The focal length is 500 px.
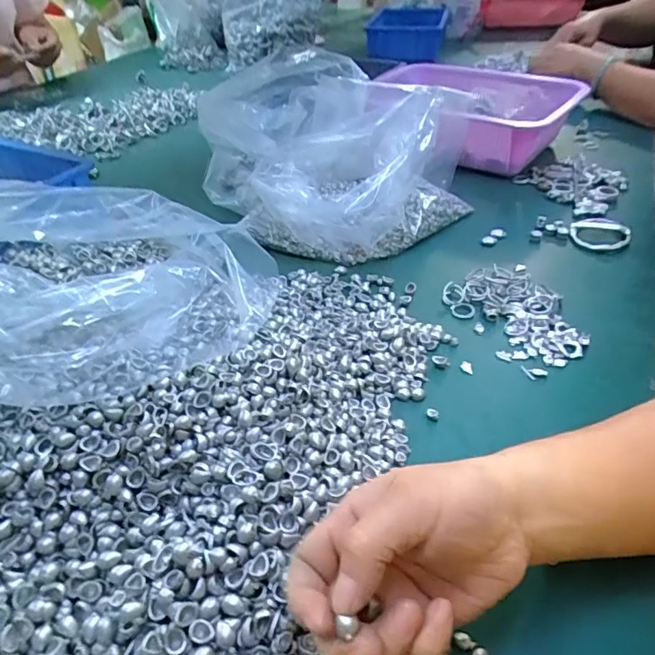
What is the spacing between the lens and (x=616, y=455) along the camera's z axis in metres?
0.26

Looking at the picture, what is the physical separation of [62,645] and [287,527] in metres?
0.12

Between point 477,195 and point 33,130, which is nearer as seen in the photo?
point 477,195

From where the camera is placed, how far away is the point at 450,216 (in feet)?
1.90

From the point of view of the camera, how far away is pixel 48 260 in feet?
1.44

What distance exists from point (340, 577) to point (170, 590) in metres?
0.10

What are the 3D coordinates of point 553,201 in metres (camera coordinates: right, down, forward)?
(0.265, -0.147, 0.590)

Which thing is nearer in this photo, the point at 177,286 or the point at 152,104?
the point at 177,286

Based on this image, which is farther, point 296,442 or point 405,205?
point 405,205

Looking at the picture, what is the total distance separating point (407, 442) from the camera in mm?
357

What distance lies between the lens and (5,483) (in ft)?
0.96

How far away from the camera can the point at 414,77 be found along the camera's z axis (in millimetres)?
749

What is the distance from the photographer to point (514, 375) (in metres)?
0.41

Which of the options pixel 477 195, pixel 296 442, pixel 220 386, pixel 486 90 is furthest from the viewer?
pixel 486 90

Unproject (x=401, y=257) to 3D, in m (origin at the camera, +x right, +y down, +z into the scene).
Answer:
(0.079, -0.075, 0.538)

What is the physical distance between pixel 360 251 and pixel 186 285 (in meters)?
0.20

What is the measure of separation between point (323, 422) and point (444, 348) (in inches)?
5.29

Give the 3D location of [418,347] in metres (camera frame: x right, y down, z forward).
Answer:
(0.077, 0.017, 0.425)

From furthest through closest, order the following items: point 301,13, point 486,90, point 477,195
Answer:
point 301,13
point 486,90
point 477,195

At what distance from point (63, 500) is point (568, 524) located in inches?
10.94

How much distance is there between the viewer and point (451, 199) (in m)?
0.58

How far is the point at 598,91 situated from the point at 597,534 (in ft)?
2.30

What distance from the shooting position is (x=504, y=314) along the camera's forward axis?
454mm
